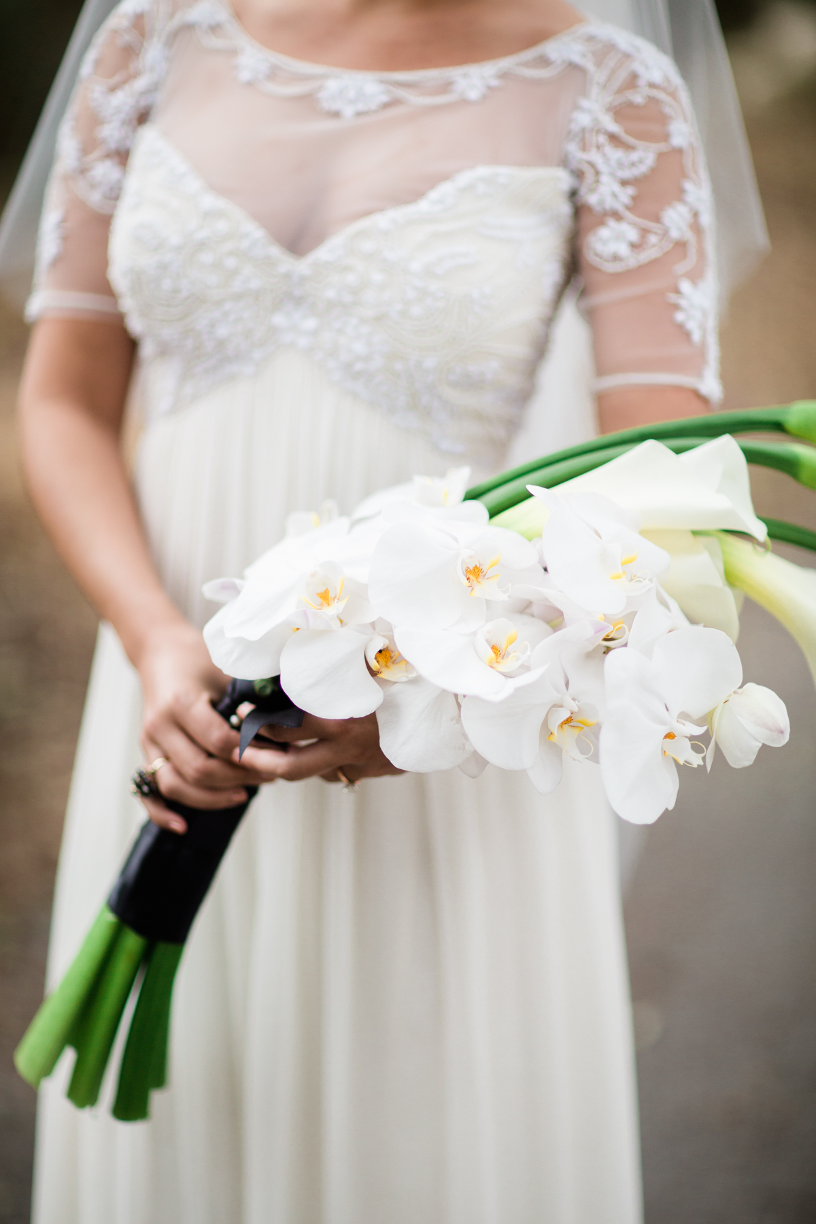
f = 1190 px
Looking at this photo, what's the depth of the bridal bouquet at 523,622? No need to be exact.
About 57 centimetres

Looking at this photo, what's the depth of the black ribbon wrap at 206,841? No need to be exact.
About 75 centimetres

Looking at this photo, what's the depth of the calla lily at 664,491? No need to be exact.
About 58 centimetres

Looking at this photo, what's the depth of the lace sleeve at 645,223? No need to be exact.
About 81 centimetres

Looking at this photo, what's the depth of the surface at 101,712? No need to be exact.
About 94 centimetres

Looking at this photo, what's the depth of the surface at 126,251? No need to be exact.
About 85 centimetres

